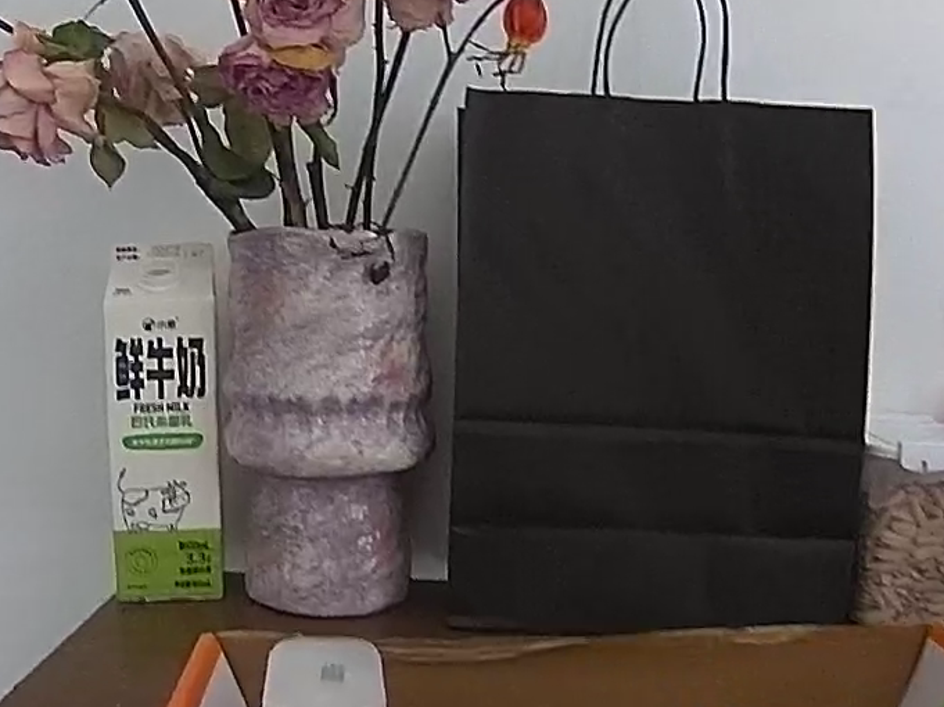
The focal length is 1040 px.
> Horizontally in the photo, is the path from the milk carton at (165, 444) to the black paper bag at (664, 374) to the right or to the left?
[A] left
[B] right
B
> Suppose the fingers open to 4 centimeters. Is the milk carton at (165, 444) narrow enough to slip between them?
[A] No
[B] Yes
A
